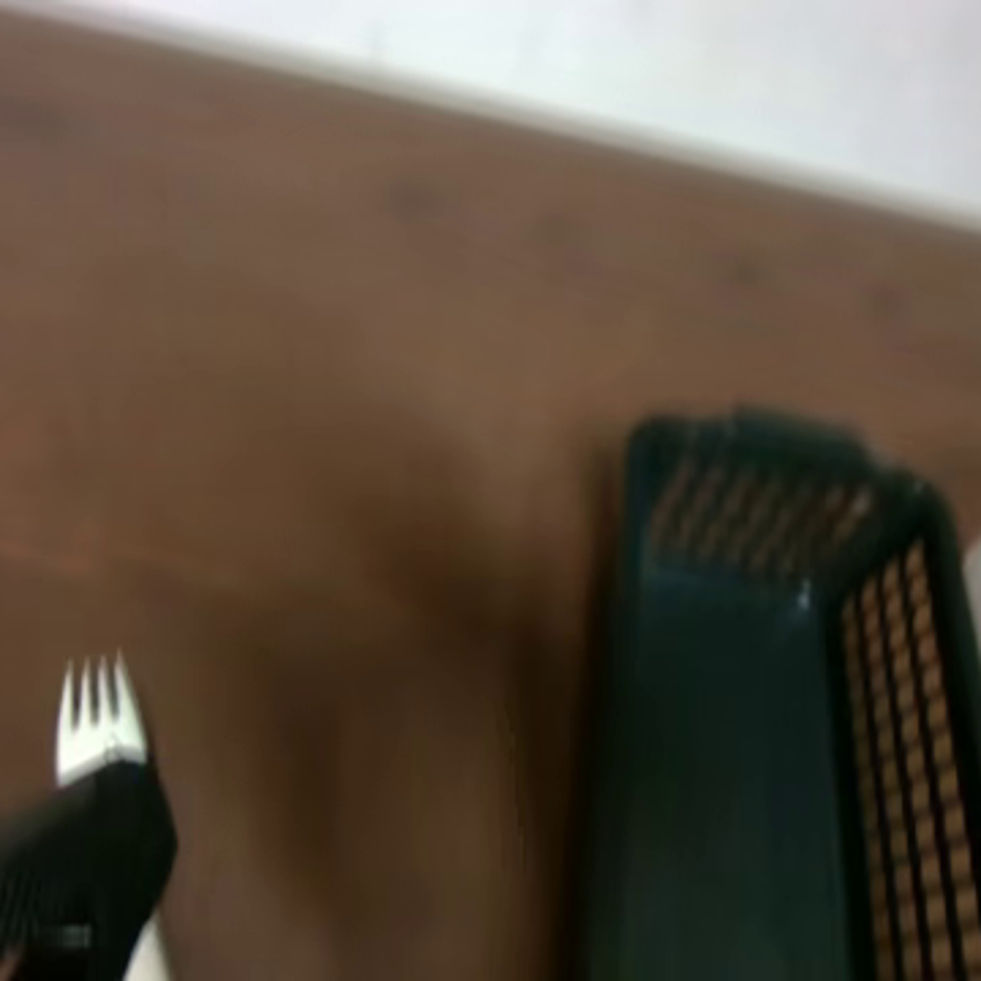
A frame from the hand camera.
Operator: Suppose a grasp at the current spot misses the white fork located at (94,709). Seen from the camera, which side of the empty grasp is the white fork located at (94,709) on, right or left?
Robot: left
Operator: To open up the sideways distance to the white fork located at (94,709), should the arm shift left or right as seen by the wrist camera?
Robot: right
